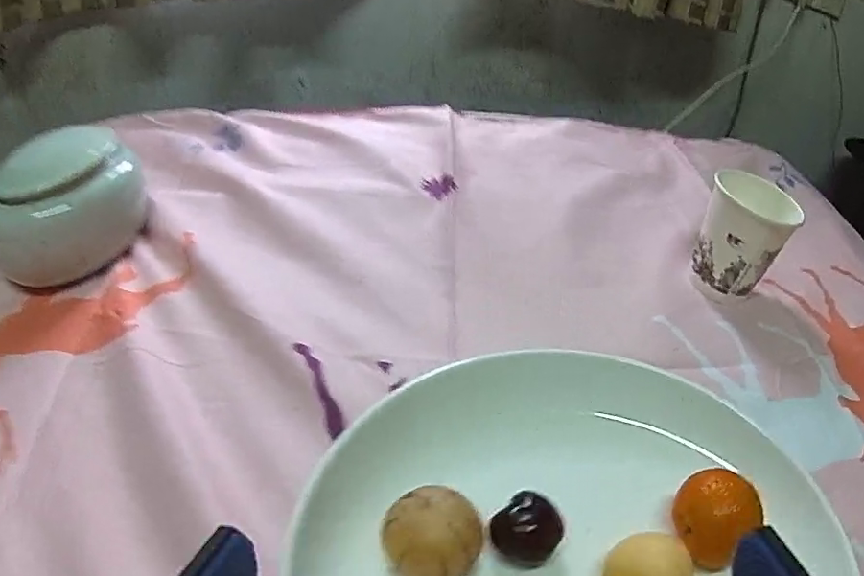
Input: Which way across the photo must the orange at column 718, row 518 be dragged so that it reaches the dark cherry? Answer right or left.
Output: left
Input: Quick check: is the dark cherry less than 18 mm wide?
Output: no
